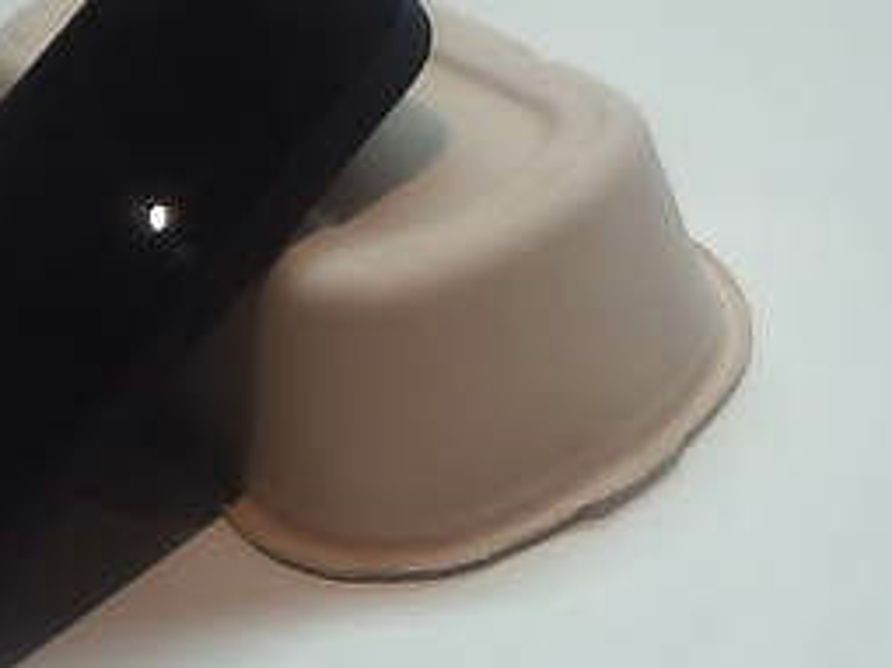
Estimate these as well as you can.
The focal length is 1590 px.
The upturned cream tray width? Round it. Around 8 cm.
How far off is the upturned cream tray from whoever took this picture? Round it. Around 27 cm.
